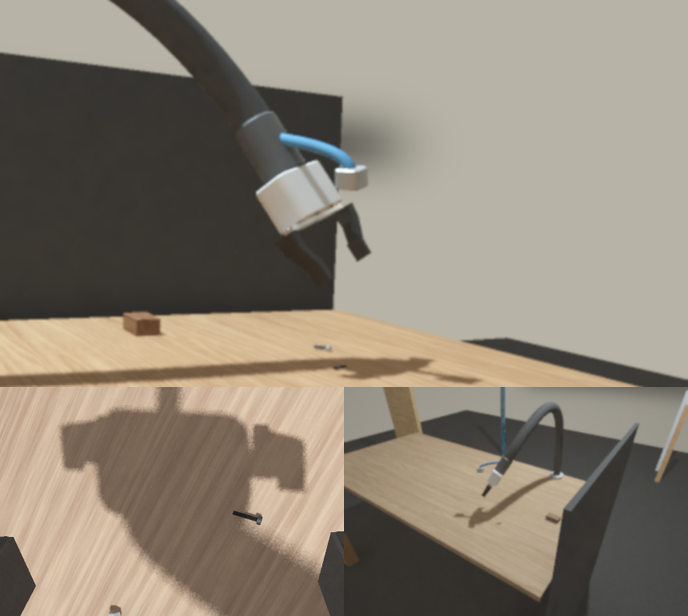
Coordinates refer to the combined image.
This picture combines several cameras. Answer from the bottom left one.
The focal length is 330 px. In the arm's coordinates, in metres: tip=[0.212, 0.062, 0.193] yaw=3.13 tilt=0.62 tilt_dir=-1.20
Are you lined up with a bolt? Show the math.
Bolt: pixel (249, 517)
Spot straight below the gripper: (239, 518)
Error right in the image ~ 0.006 m
Error up in the image ~ 0.001 m
Image right, in the arm's axes = (cos(yaw), sin(yaw)) = (cos(3.13), sin(3.13)) = (-1.000, 0.012)
Image up, in the arm's axes = (-sin(yaw), cos(yaw)) = (-0.012, -1.000)
Move = error right * image right + error up * image up = 0.006 * (-1.000, 0.012) + 0.001 * (-0.012, -1.000) = (-0.006, -0.001) m
Target = tip + move = (0.212, 0.062) + (-0.006, -0.001) = (0.206, 0.061) m
Distance to move = sqrt((-0.006)**2 + (-0.001)**2) = 0.006 m
Lined up (within 0.02 m)? 0.006 < 0.02, so yes
